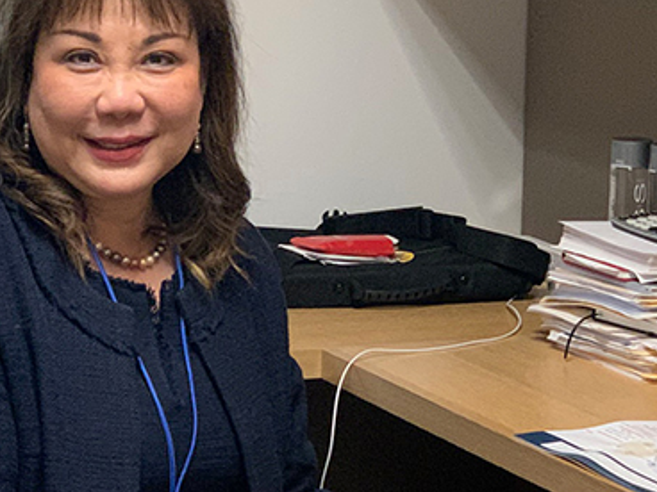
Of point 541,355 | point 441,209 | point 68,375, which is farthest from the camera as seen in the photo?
point 441,209

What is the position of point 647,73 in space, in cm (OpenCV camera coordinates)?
(53, -29, 282)

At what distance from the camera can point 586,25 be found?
3.00m

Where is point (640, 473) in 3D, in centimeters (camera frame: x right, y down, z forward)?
(32, 23, 175)

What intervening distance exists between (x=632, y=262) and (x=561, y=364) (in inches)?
6.5

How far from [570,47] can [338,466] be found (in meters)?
0.87

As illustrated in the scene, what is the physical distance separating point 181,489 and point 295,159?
1434 millimetres

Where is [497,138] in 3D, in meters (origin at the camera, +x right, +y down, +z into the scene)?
(0.31, -0.20, 3.18)

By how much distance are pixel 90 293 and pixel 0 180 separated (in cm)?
14

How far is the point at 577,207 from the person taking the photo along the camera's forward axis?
305cm

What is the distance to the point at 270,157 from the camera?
9.86 ft

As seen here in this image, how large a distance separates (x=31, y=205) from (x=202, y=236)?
0.19 metres

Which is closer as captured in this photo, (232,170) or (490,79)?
(232,170)

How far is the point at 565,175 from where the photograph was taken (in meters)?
3.08

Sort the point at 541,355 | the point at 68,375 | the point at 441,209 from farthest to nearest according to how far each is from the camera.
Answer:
the point at 441,209 > the point at 541,355 > the point at 68,375

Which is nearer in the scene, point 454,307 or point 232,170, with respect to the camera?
point 232,170

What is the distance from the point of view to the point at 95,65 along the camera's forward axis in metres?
1.64

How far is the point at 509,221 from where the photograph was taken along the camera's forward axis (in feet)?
10.6

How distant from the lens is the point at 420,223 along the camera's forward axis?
288 cm

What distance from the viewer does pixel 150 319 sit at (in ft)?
5.49

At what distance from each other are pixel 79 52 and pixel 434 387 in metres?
0.72

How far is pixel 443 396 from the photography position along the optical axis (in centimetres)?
209

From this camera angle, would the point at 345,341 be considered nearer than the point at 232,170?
No
